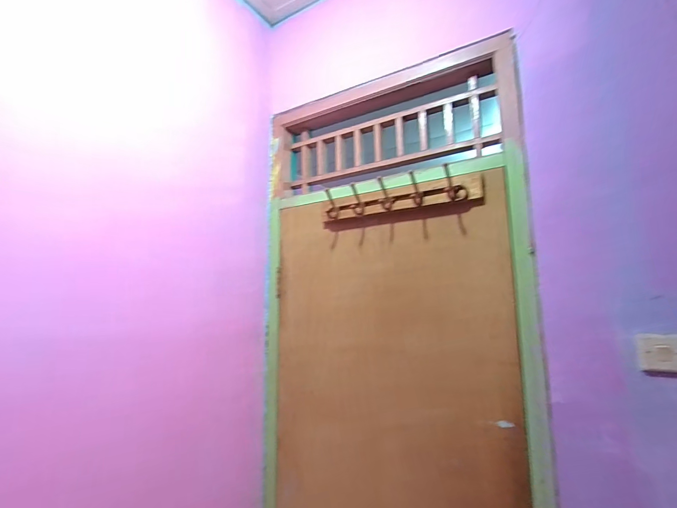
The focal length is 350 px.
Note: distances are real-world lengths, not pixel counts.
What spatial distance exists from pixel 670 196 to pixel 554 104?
1.529 ft

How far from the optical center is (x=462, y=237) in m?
1.012

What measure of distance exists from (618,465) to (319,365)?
82.0 cm

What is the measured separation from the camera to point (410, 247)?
1.089 m

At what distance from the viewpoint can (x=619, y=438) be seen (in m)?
0.818

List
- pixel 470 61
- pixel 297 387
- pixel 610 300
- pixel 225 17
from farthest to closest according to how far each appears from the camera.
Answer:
pixel 225 17
pixel 297 387
pixel 470 61
pixel 610 300

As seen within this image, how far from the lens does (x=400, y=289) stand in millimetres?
1088

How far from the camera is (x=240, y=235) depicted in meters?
1.299

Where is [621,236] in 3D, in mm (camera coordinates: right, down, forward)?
(649, -40, 808)

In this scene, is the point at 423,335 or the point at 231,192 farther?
the point at 231,192

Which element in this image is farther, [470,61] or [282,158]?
[282,158]

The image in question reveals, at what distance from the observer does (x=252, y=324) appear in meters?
1.333

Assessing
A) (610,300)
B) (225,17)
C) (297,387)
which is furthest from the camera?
(225,17)

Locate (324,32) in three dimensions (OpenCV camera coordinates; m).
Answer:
(-0.058, -0.907, 1.446)

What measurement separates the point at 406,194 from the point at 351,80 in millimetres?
702

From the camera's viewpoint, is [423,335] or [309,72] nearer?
[423,335]

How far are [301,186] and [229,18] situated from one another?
0.743 m

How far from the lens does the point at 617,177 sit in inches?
30.82

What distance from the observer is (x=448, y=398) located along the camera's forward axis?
94.5 centimetres

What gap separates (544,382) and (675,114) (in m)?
0.616

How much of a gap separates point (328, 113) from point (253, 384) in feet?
3.556

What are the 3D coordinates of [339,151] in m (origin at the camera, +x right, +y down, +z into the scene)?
(0.003, -0.391, 1.344)

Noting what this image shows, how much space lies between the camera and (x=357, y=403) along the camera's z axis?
110.5cm
